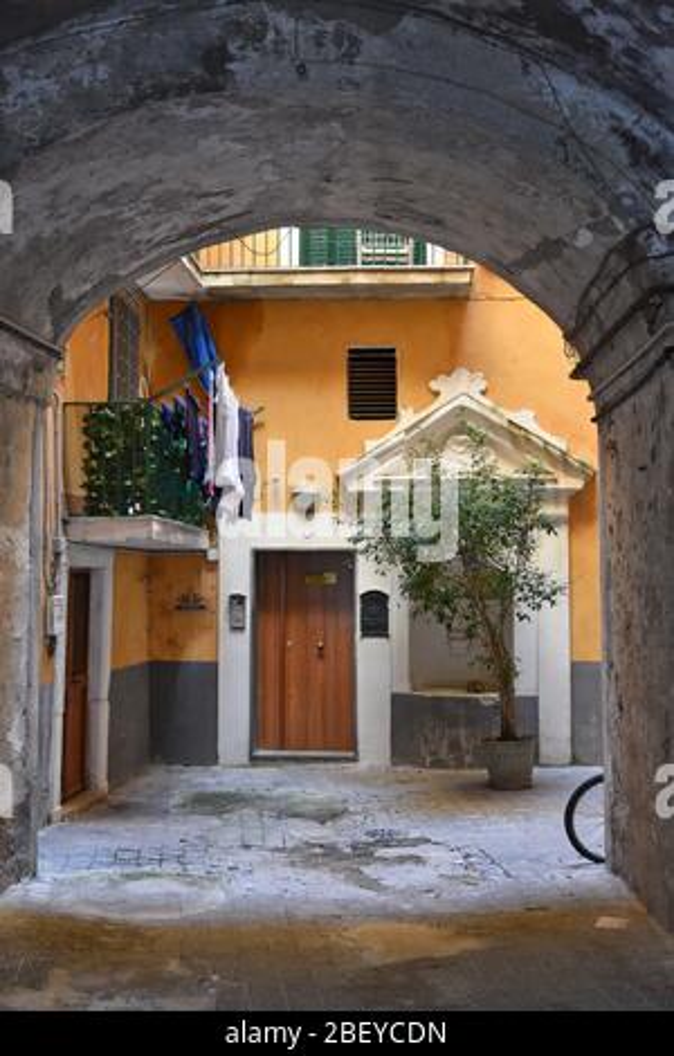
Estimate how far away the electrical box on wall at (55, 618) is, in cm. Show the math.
Edge pixels: (57, 594), (55, 638)
Physical size ≈ 37.4 cm
Size in the image = sqrt((57 - 55)^2 + (638 - 594)^2) = 44 px
Focal length ≈ 1130 px
Distance = focal length * physical size / size in the image = 1130 * 37.4 / 44 = 960.5 cm
